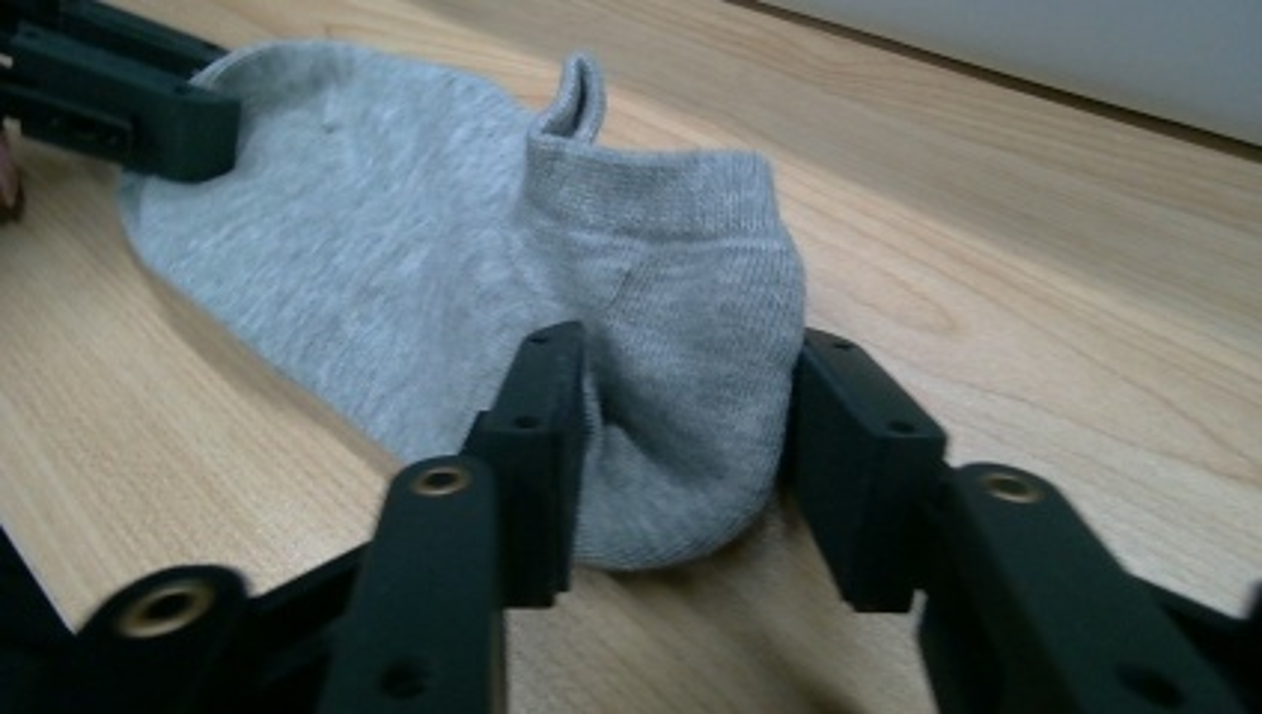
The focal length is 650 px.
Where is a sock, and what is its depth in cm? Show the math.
Pixel: (450, 224)
Edges: (383, 446), (597, 74)
Apparent span = sqrt((597 - 383)^2 + (446 - 74)^2) = 429 px
True span: about 7.4 cm
Distance from the camera = focal length * true span / apparent span = 650 * 7.4 / 429 = 11.2 cm
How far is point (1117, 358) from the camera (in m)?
0.11
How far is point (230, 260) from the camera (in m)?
0.14
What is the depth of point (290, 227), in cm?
13.8
